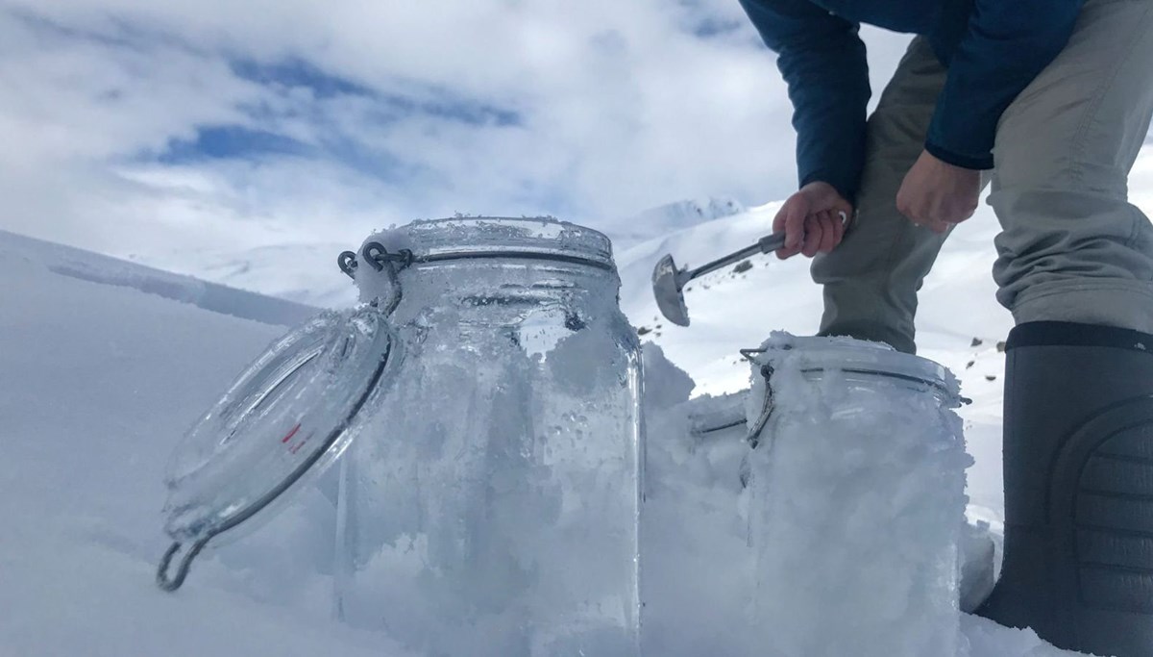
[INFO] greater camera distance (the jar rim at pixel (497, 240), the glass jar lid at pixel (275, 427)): the jar rim
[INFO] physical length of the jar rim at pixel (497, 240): 96 mm
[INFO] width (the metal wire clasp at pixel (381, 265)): 28 mm
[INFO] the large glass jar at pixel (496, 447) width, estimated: 112 mm
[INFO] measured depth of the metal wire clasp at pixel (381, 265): 460 mm
